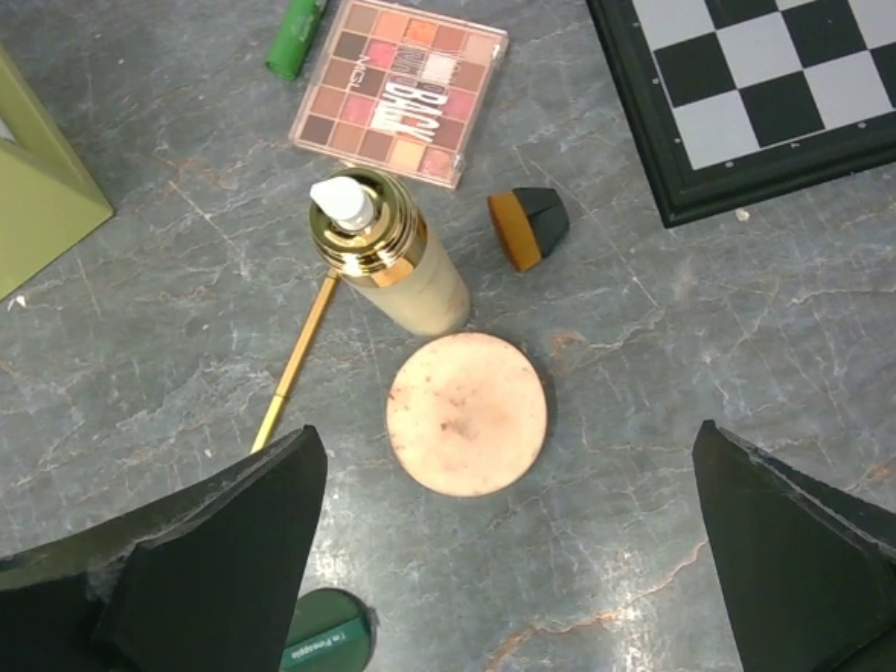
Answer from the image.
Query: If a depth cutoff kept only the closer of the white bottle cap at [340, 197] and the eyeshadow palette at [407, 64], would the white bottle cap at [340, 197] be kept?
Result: Yes.
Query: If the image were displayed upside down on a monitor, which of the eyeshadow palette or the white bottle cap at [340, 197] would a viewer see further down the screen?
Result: The eyeshadow palette.
